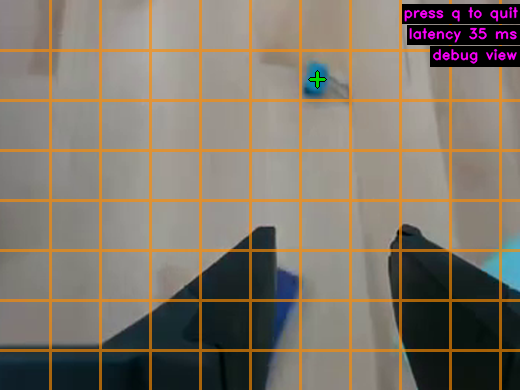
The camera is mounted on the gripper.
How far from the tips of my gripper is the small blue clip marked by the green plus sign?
0.14 m

